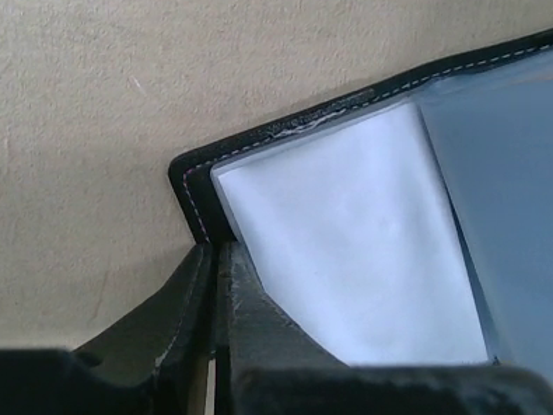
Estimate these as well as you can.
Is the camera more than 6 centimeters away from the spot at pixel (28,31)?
yes
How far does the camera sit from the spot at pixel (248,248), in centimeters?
14.5
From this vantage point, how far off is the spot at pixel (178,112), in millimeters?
137
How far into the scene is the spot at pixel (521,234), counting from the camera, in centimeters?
13.6
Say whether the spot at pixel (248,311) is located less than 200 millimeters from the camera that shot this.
yes
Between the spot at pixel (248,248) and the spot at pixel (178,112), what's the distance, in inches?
1.6
